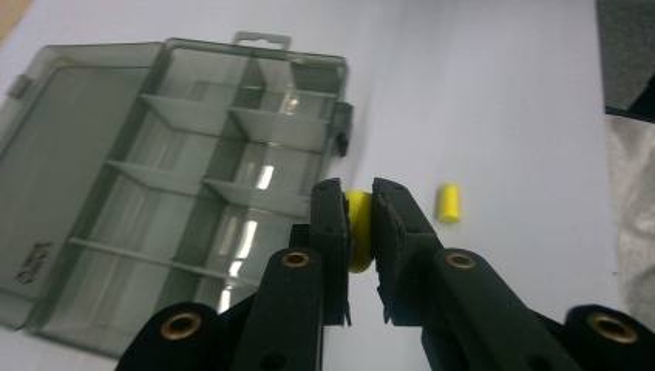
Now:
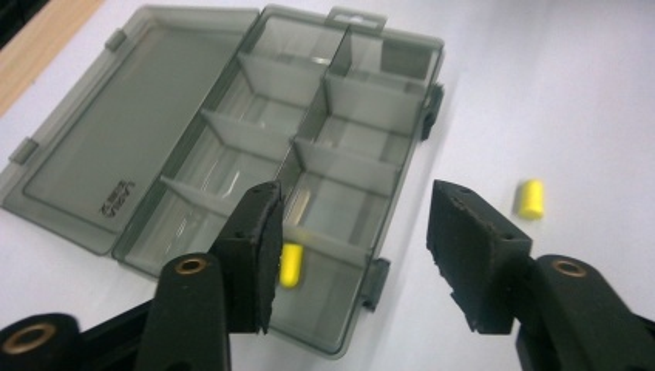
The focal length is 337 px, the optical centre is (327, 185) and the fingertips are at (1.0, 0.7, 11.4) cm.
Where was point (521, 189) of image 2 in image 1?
[440, 194]
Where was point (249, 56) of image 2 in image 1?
[154, 96]
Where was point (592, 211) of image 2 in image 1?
[505, 208]
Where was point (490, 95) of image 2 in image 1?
[404, 100]
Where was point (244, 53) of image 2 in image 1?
[149, 93]
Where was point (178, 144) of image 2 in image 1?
[88, 199]
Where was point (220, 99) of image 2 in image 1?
[130, 145]
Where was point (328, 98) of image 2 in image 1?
[241, 127]
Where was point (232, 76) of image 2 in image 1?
[140, 117]
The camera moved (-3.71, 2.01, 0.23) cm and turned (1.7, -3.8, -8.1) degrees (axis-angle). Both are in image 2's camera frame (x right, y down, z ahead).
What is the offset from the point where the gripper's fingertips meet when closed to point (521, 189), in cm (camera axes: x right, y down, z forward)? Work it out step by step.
In image 1: (440, 194)
Lens distortion: small
Corrected for the turn = (440, 194) rotated by (-1.7, 3.8, 8.1) degrees = (462, 222)
Disparity in x = 462 - 521 = -59 px
Pixels from centre = 462 - 327 = 135 px
Depth = (focal length × move right - pixels from centre × move ahead) / disparity = (337 × (-3.71) - 135 × 0.23) / (-59) = (-1250.27 - 31.05) / (-59) = -1281.32 / (-59) = 21.7 cm
Right of the camera = (x - centre x) × depth / focal length = (521 - 327) × 21.7 / 337 = 12.5 cm
Down from the camera = (y - centre y) × depth / focal length = (189 - 185) × 21.7 / 337 = 0.3 cm
Offset = (right, down, depth) - fingertips = (12.5, 0.3, 21.7) - (1.0, 0.7, 11.4) = (11.5, -0.4, 10.3) cm
Between the fingers? no
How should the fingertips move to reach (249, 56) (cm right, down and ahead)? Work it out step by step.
In image 1: (154, 96)
Lens distortion: small
Corrected for the turn = (154, 96) rotated by (-1.7, 3.8, 8.1) degrees = (195, 88)
Disparity in x = 195 - 249 = -54 px
Pixels from centre = 195 - 327 = -132 px
Depth = (focal length × move right - pixels from centre × move ahead) / disparity = (337 × (-3.71) - (-132) × 0.23) / (-54) = (-1250.27 - (-30.36)) / (-54) = -1219.91 / (-54) = 22.6 cm
Right of the camera = (x - centre x) × depth / focal length = (249 - 327) × 22.6 / 337 = -5.2 cm
Down from the camera = (y - centre y) × depth / focal length = (56 - 185) × 22.6 / 337 = -8.7 cm
Offset = (right, down, depth) - fingertips = (-5.2, -8.7, 22.6) - (1.0, 0.7, 11.4) = (-6.2, -9.4, 11.2) cm
Between the fingers? no
